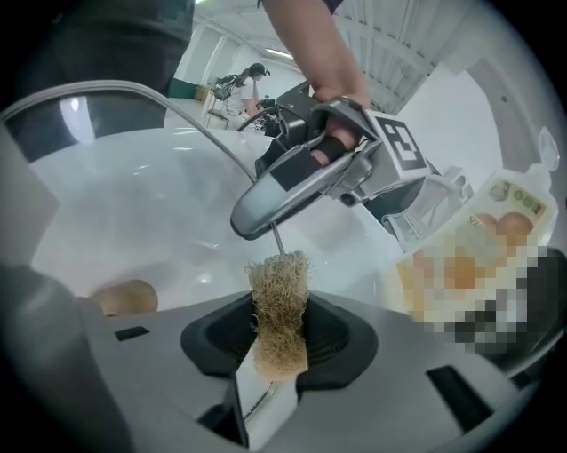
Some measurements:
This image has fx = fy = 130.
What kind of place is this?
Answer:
It is a bright indoor room with white walls and ceiling, like a workshop or lab.
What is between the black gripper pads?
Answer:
A tan, fibrous scrubber is between the black gripper pads.
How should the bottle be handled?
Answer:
Grip it firmly around its body and keep it upright so that it doesn't spill.
What is the distance between the camera and the tan loofah scrubber @ <279, 305>, in inches?
Answer:
Somewhere near 3.1 inches.
What is the true 3D distance from the point at <385, 195> to the tan loofah scrubber @ <279, 305>, in inches?
Answer:
Roughly 55.3 inches in a straight line.
Please tell me whether the point at <283, 318> or the point at <385, 195> is farther from the camera.
Answer:
The point at <385, 195> is deeper.
